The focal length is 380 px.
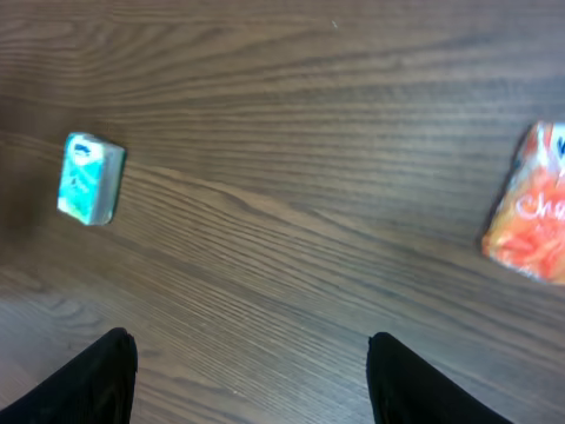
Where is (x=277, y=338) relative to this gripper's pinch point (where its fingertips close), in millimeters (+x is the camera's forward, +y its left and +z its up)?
(192, -2, -61)

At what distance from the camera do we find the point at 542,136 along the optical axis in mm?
186

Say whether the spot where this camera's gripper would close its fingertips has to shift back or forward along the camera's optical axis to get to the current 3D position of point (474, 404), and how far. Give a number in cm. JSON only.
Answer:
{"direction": "back", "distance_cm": 3.2}

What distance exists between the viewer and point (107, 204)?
342mm

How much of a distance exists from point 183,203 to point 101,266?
12.5 centimetres

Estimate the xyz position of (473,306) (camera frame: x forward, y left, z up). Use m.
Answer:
(0.228, -0.111, -0.055)

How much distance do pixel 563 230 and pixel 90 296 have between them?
15.39 inches

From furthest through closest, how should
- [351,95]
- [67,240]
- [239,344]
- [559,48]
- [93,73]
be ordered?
1. [67,240]
2. [93,73]
3. [239,344]
4. [351,95]
5. [559,48]

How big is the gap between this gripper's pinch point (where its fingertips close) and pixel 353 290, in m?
0.174

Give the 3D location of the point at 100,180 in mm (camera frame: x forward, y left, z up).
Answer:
(326, 160, 27)

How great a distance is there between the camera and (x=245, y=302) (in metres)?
0.297

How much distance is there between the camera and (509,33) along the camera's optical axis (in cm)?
21.3

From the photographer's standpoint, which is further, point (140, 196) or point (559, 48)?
point (140, 196)

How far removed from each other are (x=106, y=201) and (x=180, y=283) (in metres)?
0.103

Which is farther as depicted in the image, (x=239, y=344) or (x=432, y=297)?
(x=239, y=344)

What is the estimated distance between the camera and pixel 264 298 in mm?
289

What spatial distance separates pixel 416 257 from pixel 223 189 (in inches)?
5.89

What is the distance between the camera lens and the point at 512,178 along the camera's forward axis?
0.199 meters

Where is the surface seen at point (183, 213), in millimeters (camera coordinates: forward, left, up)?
(319, 84, -1)

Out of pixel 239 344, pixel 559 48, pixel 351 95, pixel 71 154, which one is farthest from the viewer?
pixel 71 154

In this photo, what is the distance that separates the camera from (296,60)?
0.875 feet

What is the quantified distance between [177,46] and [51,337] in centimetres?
34.7

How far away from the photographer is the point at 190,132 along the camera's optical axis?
1.020ft

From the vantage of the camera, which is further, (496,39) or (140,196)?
(140,196)

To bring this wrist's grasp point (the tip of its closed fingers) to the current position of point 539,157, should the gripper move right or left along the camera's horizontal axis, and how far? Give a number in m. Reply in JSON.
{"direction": "right", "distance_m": 0.127}

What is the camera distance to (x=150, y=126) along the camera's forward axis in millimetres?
329

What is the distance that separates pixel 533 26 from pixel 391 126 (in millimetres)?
86
